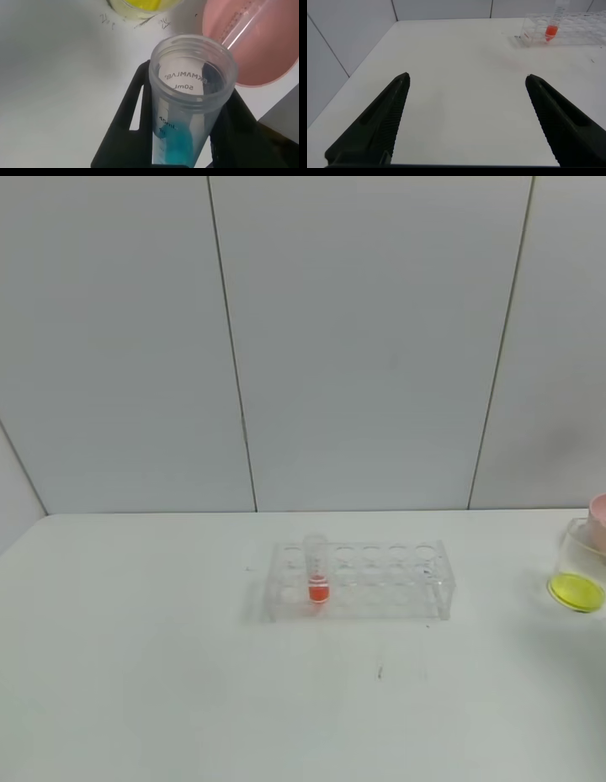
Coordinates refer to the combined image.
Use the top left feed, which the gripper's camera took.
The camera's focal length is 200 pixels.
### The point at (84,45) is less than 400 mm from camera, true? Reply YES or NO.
YES.

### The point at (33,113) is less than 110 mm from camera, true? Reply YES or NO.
NO.

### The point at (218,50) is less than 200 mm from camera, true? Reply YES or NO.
YES.

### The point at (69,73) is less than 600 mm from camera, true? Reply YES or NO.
YES.

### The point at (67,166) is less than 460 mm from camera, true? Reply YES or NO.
YES.

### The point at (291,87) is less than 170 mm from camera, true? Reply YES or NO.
NO.

